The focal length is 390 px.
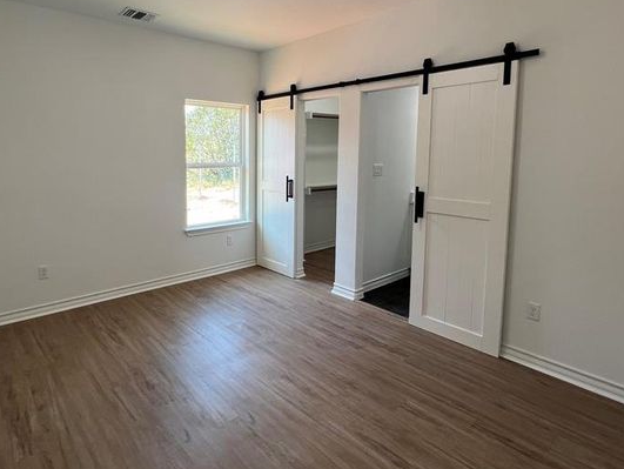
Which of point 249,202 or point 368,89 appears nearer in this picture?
point 368,89

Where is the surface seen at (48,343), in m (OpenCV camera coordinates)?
(-1.98, 0.81, 2.83)

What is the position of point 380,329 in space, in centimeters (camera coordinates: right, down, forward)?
(53, 75, 339)

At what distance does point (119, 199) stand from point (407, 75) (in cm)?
286

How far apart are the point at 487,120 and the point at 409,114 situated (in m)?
1.47

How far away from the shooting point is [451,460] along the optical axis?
2.07 meters

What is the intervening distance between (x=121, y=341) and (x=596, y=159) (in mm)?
3403

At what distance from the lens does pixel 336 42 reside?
3687 mm

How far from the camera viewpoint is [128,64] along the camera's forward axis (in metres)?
3.42

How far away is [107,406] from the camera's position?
2233 mm

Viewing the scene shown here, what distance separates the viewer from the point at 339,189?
13.0ft

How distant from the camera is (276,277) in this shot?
4.54m

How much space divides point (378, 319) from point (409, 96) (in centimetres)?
231

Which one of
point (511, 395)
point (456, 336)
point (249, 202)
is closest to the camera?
point (511, 395)

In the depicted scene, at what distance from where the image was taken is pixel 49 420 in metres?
2.09

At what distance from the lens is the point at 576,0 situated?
2.40 meters

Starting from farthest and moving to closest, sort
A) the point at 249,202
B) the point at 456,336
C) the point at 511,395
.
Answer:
1. the point at 249,202
2. the point at 456,336
3. the point at 511,395

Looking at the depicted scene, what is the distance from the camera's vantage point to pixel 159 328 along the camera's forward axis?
10.4 feet

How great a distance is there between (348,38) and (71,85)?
8.46 feet

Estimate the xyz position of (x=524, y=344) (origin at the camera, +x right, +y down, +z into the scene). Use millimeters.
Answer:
(1426, 724, 2971)

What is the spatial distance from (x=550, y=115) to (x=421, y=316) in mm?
1773

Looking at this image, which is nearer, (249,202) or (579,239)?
(579,239)

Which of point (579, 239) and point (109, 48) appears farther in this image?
point (109, 48)
